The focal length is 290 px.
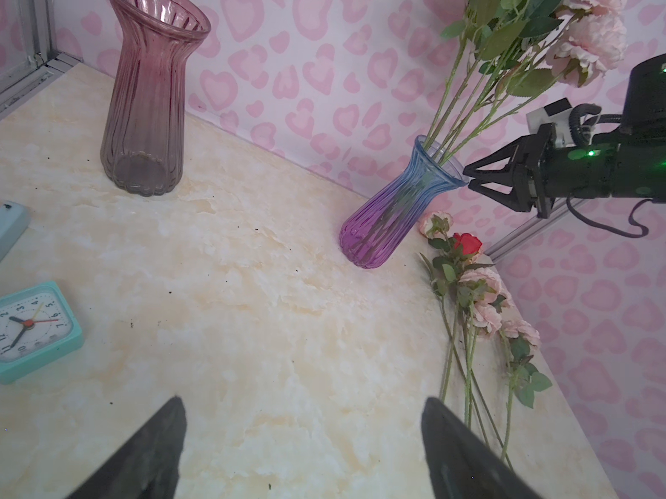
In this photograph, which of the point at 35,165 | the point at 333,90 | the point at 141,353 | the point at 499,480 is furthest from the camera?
the point at 333,90

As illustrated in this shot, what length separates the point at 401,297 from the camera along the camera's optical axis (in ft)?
1.891

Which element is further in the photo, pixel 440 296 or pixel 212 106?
pixel 440 296

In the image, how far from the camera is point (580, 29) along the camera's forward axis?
39.5cm

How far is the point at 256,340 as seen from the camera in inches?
14.02

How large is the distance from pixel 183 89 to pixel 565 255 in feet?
3.171

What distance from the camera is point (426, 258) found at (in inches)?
28.71

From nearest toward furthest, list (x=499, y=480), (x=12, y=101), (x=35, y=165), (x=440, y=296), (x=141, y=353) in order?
(x=499, y=480), (x=141, y=353), (x=35, y=165), (x=12, y=101), (x=440, y=296)

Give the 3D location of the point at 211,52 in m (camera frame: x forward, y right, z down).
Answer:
(0.508, -0.226, -0.340)

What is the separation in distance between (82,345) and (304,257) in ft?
1.037

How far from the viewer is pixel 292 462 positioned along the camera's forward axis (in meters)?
0.302

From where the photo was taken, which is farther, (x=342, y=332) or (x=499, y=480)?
(x=342, y=332)

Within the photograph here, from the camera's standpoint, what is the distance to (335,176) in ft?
2.386

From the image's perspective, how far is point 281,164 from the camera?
61.4 centimetres

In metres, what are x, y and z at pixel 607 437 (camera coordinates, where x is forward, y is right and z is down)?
(0.680, 0.578, 0.374)

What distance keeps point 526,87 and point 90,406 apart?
2.195 feet

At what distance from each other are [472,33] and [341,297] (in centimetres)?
39.0

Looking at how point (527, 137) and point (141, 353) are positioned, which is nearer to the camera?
point (141, 353)

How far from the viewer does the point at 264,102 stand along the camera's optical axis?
580 mm

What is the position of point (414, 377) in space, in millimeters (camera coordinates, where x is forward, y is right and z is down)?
(474, 128, 192)

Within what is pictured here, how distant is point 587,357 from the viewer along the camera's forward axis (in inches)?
29.34

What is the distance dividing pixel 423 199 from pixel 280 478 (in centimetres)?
40.1

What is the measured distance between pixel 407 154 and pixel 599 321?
580 mm
